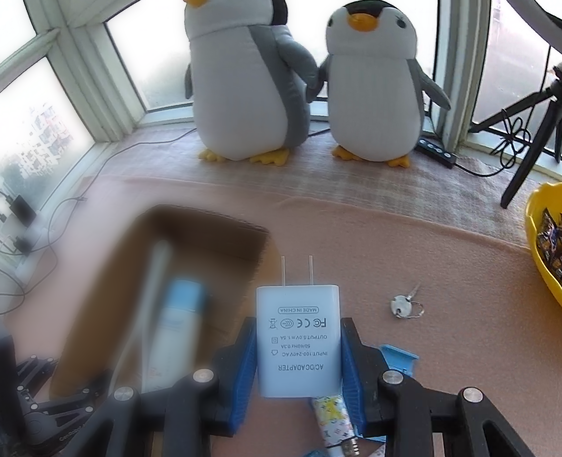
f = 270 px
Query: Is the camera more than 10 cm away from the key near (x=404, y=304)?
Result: Yes
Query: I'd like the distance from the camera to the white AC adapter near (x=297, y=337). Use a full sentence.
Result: The z-distance from the camera to the white AC adapter near (x=297, y=337) is 10.0 cm.
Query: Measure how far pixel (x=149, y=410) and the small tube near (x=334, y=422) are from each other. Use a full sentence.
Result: The distance separating pixel (x=149, y=410) and the small tube near (x=334, y=422) is roughly 15.0 cm.
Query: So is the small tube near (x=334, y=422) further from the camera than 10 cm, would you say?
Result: Yes
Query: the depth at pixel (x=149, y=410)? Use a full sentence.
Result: From the lens, pixel (x=149, y=410) is about 6.0 cm away.
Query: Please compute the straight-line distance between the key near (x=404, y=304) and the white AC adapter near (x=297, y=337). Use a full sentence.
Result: The estimated distance from the white AC adapter near (x=297, y=337) to the key near (x=404, y=304) is 16.0 cm.
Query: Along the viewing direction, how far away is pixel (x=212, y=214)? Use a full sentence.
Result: The camera is separated from pixel (x=212, y=214) by 24.4 cm.
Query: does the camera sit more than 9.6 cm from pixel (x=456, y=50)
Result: Yes
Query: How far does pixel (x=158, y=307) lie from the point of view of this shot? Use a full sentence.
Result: The distance between the camera and pixel (x=158, y=307) comes out to 26.6 cm.
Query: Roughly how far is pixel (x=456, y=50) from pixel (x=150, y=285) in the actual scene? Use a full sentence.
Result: A string stretched from pixel (x=456, y=50) to pixel (x=150, y=285) would measure 45.8 cm.
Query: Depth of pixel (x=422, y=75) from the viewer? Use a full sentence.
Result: The depth of pixel (x=422, y=75) is 24.4 cm.
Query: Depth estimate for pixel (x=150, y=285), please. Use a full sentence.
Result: From the lens, pixel (x=150, y=285) is about 26.7 cm away.
